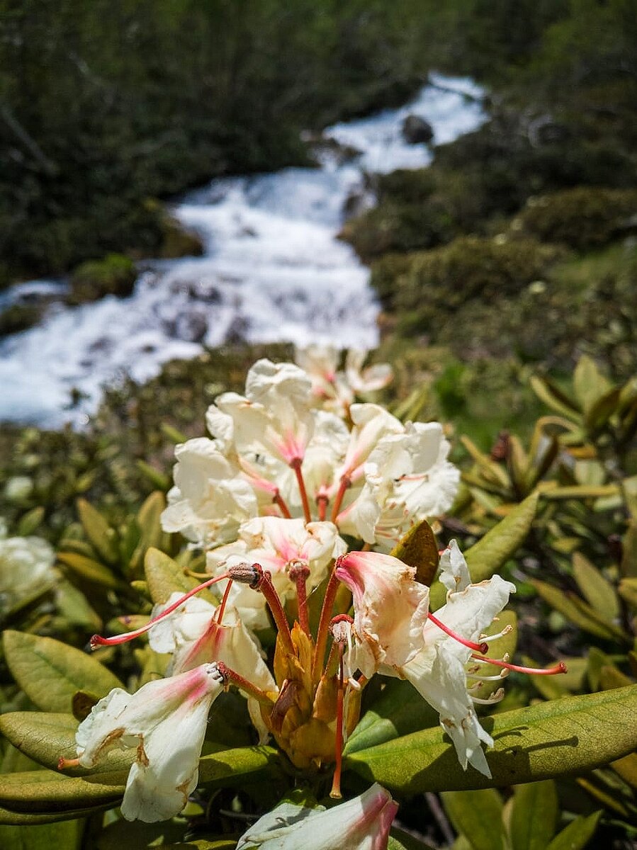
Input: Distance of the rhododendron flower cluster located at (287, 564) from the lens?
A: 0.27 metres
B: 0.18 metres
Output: B
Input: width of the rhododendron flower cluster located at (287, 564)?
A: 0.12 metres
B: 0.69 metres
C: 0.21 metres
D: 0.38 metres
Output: A
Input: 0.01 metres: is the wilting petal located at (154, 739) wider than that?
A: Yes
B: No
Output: A
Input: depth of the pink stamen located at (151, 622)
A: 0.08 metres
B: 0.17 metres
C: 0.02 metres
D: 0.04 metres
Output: B
